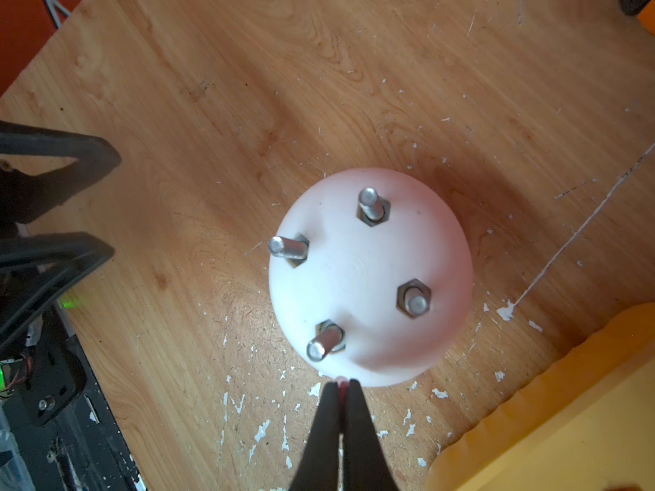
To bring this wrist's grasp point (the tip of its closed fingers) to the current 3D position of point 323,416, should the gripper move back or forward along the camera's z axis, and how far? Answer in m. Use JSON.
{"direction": "back", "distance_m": 0.019}

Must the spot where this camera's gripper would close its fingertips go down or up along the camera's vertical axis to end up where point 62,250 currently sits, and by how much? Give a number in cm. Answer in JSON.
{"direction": "up", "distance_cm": 4.7}

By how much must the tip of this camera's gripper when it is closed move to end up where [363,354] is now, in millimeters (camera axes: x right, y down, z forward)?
(10, -5, 23)

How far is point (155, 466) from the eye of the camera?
27.3 cm

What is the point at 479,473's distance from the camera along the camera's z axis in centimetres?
14.2

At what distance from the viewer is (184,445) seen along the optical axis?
0.27 m

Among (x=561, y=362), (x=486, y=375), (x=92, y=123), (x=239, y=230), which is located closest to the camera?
(x=561, y=362)

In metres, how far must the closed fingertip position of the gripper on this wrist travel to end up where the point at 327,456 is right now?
0.03

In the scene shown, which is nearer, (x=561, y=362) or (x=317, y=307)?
(x=317, y=307)

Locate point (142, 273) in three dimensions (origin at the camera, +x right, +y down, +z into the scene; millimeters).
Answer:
(-190, 27, 296)

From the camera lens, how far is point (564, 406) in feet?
0.44

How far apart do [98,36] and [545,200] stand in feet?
1.67

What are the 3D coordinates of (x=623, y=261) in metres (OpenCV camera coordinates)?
(0.210, 0.011, 0.183)

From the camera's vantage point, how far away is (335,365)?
0.13 meters

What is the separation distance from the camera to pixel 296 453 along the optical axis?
237 millimetres

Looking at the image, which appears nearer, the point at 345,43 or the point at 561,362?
the point at 561,362

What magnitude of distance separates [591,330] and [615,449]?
0.07m

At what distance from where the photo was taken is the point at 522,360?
196mm

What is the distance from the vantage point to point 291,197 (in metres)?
0.26

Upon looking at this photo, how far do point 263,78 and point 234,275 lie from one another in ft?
0.60

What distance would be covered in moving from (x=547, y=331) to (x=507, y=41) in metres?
0.22

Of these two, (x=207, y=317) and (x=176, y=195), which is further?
(x=176, y=195)

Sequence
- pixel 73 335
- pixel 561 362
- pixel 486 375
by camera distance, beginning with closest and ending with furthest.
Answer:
pixel 561 362, pixel 486 375, pixel 73 335

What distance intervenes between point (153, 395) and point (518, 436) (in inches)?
12.00

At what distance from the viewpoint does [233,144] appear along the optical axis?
0.28m

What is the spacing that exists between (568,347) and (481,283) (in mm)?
69

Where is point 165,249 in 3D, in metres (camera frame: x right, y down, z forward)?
(-0.165, 0.003, 0.291)
